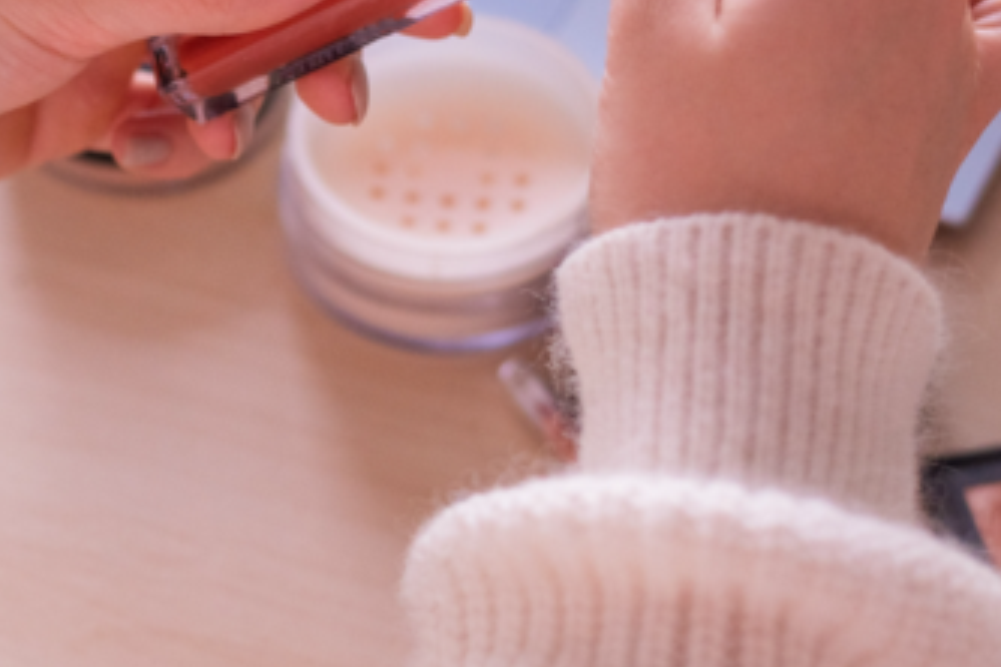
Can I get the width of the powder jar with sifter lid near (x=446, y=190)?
66 mm
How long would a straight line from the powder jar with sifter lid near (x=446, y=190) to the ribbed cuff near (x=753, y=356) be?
140 mm
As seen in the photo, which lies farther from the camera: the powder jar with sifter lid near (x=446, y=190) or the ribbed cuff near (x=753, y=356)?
the powder jar with sifter lid
